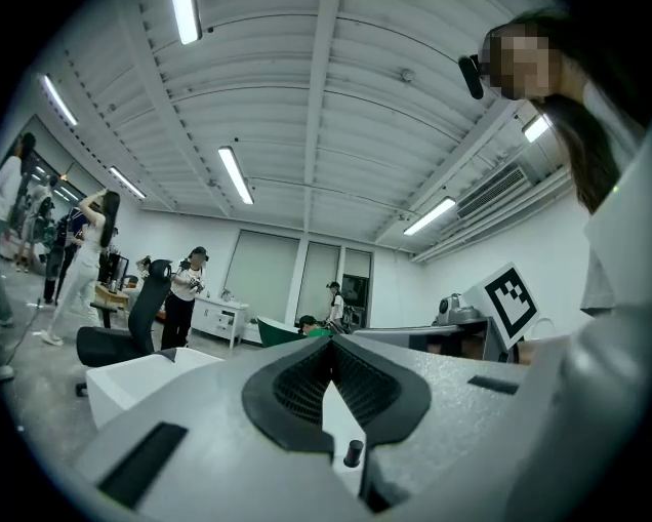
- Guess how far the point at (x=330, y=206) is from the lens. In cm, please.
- About 294.9 cm.
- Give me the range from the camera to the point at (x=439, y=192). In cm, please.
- Around 199.9 cm.
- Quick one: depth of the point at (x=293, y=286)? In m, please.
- Around 3.343 m.
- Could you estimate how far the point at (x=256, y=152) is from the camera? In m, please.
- The point at (x=256, y=152) sits about 1.864 m away.
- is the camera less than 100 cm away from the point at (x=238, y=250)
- No
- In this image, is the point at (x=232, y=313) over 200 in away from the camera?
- No
